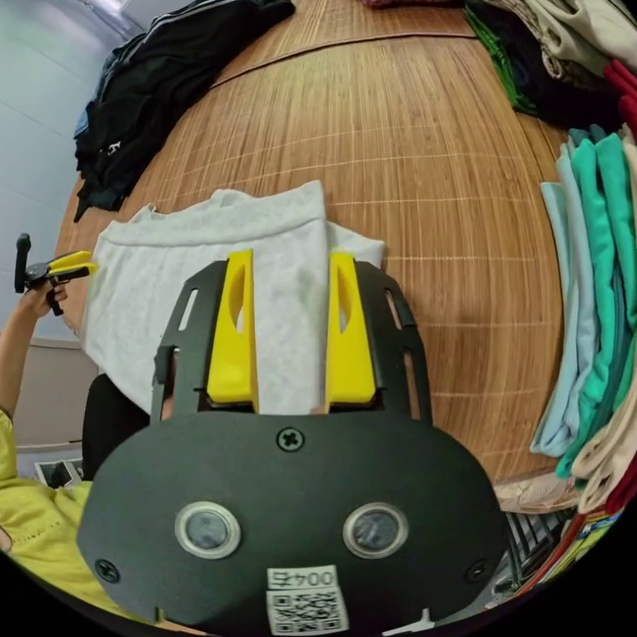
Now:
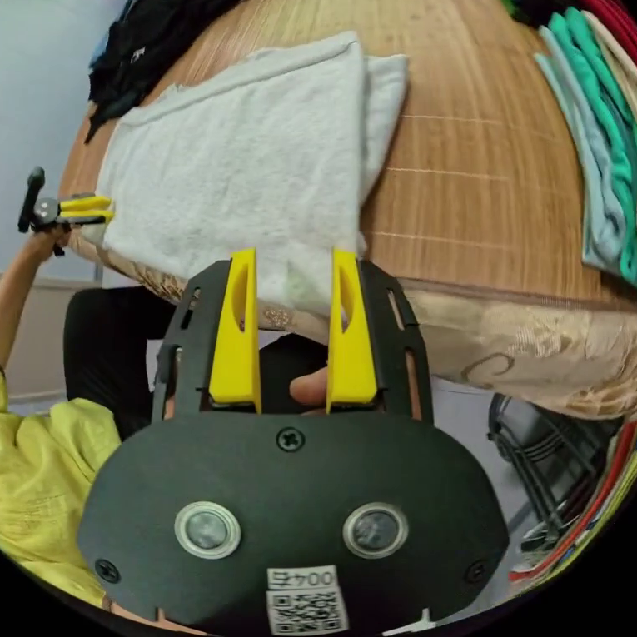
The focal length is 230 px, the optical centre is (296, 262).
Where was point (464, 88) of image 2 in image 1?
[449, 273]
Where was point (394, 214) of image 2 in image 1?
hidden
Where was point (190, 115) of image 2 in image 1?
[164, 265]
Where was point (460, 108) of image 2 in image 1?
[440, 308]
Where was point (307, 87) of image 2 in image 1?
[273, 282]
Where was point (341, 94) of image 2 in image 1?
[305, 322]
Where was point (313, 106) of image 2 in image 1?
[278, 319]
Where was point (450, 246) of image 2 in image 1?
hidden
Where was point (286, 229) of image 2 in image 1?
hidden
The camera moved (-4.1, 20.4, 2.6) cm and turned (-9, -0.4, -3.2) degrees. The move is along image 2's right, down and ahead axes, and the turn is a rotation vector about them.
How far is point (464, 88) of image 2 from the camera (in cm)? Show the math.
Match in image 1: (449, 273)
Lens distortion: too large to triangulate
Depth ≈ 19.4 cm
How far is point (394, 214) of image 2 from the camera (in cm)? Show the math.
Match in image 1: hidden, so can't triangulate
Depth ≈ 21.7 cm
